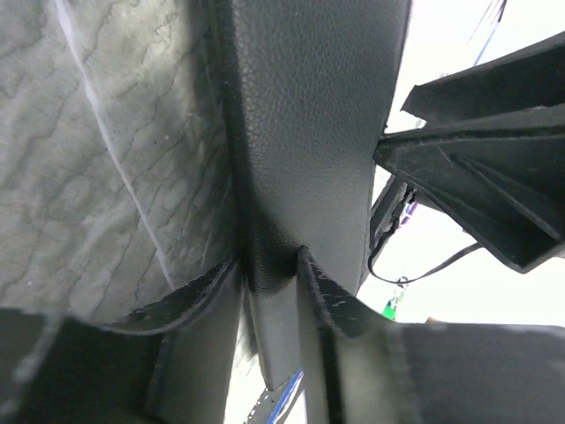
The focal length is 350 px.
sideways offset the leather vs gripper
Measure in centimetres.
Right: 1.5 centimeters.
